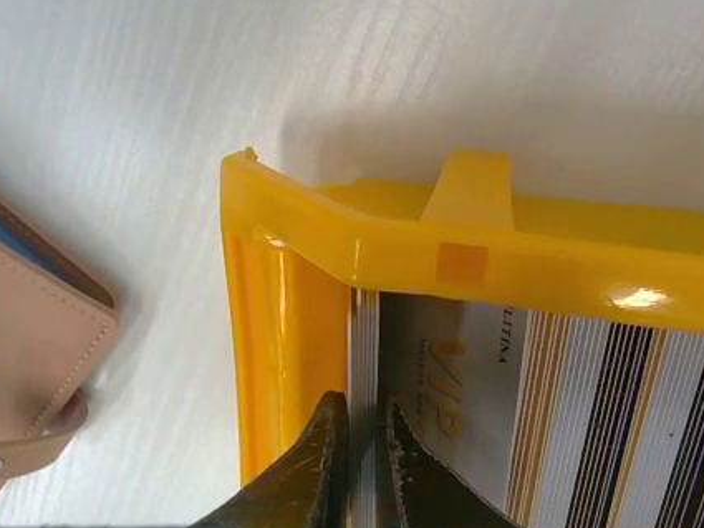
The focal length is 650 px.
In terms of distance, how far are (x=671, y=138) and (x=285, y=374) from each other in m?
0.107

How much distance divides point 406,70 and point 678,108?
6.5 centimetres

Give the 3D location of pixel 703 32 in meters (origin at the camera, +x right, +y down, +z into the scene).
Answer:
(0.078, -0.052, 0.145)

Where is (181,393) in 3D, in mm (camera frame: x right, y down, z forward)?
(-54, 41, 207)

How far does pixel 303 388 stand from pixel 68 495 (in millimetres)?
136

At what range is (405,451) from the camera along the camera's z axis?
0.102 meters

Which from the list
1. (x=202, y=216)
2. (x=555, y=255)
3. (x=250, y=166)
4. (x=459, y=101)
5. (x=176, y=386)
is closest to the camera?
(x=555, y=255)

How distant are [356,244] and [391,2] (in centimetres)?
8.1

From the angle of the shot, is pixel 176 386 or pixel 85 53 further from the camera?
pixel 176 386

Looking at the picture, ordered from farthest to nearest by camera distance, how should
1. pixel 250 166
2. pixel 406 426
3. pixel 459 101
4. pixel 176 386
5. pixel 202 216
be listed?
pixel 176 386 → pixel 202 216 → pixel 459 101 → pixel 250 166 → pixel 406 426

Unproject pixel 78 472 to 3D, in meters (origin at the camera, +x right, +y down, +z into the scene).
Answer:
(-0.097, 0.074, 0.228)

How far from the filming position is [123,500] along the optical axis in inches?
8.98

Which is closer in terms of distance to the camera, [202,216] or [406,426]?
[406,426]

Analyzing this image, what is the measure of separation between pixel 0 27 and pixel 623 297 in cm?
16.9

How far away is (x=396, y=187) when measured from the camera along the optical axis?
0.165m

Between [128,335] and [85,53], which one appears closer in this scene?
[85,53]

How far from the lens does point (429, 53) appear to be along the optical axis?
0.158 meters

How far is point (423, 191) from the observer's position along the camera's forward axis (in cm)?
16.2

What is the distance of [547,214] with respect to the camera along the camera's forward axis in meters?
0.151

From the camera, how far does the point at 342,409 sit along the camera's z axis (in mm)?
128

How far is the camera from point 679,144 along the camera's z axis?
15.3cm

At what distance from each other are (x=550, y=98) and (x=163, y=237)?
0.111 meters

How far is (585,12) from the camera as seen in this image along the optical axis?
0.148 meters
